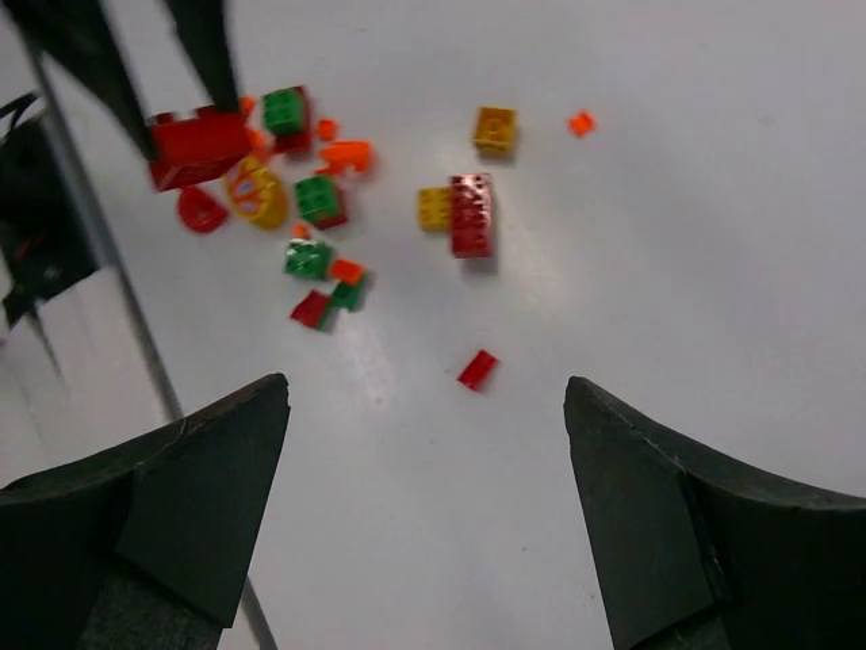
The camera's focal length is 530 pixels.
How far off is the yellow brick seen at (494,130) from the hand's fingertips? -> 13.8 inches
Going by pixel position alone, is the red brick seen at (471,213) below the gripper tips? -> no
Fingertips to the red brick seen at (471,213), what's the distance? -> 11.3 inches
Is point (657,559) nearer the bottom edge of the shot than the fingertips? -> yes
